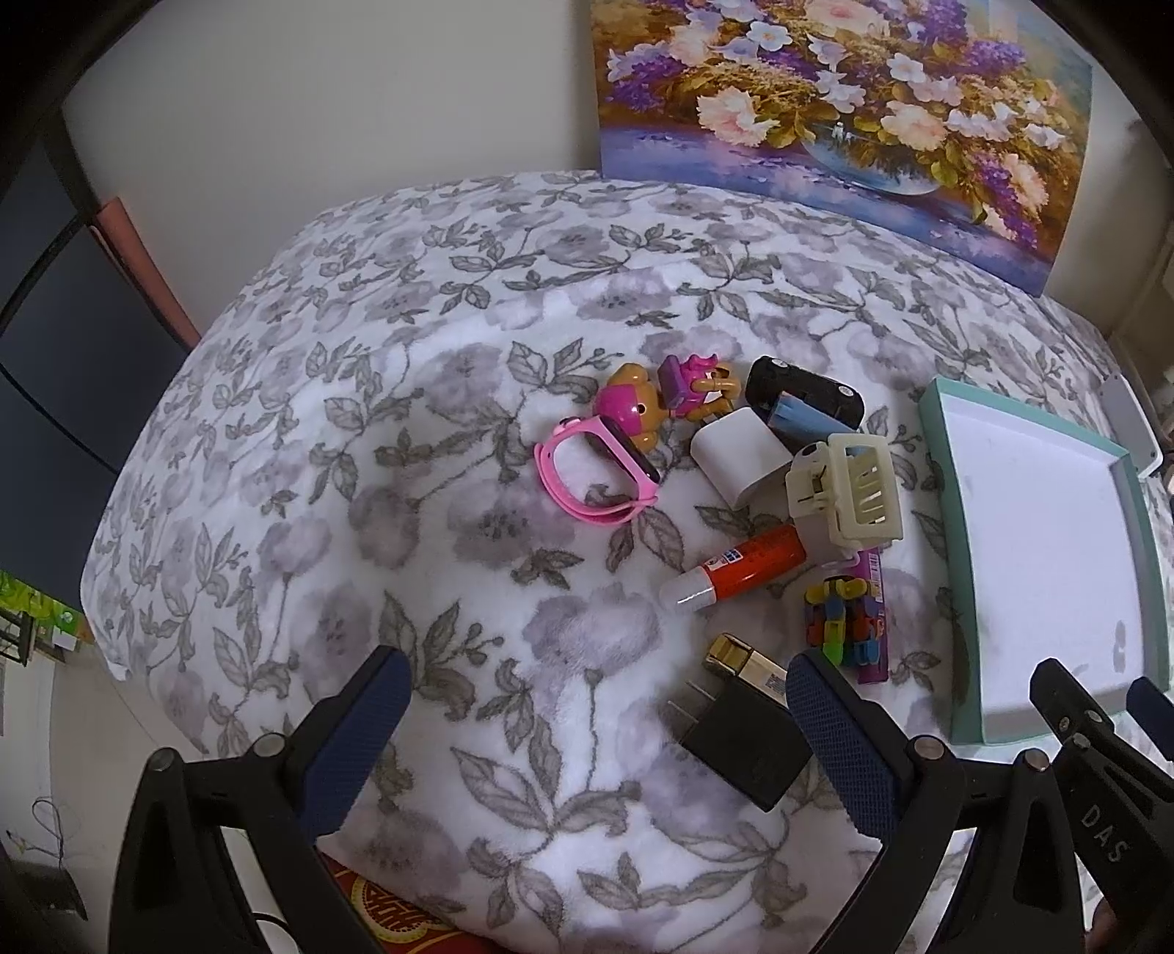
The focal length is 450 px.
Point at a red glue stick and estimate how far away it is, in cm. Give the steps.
Pixel: (742, 569)
Edge pixels: (722, 553), (741, 594)
Size in the image = √((741 − 722)² + (594 − 553)²) = 45 px
Physical size ≈ 2.1 cm
Depth = focal length × physical size / size in the image = 450 × 2.1 / 45 = 21.0 cm
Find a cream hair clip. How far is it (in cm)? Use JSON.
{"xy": [851, 487], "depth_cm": 18.1}
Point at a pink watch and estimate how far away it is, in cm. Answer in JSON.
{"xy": [587, 478], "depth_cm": 25.5}
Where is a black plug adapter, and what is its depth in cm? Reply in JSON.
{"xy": [742, 748], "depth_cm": 16.4}
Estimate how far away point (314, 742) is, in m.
0.064
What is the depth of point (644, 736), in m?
0.194
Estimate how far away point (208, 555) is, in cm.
26.0
